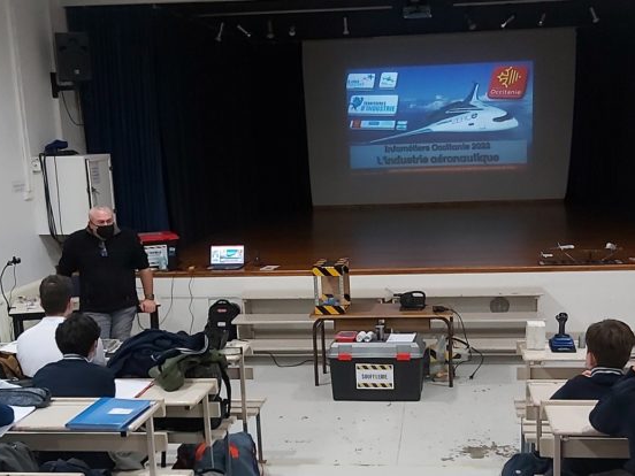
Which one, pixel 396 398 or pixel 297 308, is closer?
pixel 396 398

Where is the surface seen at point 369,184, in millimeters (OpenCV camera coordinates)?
(797, -808, 11397)

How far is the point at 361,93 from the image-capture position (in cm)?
1077

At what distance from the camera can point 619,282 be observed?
5796 mm

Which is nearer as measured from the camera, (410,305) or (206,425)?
(206,425)

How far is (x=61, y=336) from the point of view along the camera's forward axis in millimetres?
2905

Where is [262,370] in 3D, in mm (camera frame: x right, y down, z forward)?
(-404, 991, 5657)

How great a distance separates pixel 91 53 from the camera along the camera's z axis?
6902 mm

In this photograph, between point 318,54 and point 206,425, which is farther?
point 318,54

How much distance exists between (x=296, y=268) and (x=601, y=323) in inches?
151

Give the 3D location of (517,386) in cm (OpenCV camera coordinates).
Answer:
(133, 99, 498)

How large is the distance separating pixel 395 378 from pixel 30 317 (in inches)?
100

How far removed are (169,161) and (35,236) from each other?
1572 mm

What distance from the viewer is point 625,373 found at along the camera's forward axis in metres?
2.63

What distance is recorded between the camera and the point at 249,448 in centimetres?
333

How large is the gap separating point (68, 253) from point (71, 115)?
110 inches

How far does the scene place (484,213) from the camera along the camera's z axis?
996 cm

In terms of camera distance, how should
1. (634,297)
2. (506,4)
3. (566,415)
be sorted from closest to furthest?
(566,415)
(634,297)
(506,4)

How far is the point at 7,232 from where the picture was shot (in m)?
6.03

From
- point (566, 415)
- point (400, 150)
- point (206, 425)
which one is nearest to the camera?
point (566, 415)

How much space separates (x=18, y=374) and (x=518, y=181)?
8.75 meters

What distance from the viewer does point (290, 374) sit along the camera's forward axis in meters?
5.53

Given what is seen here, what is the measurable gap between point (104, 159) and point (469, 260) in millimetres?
3280
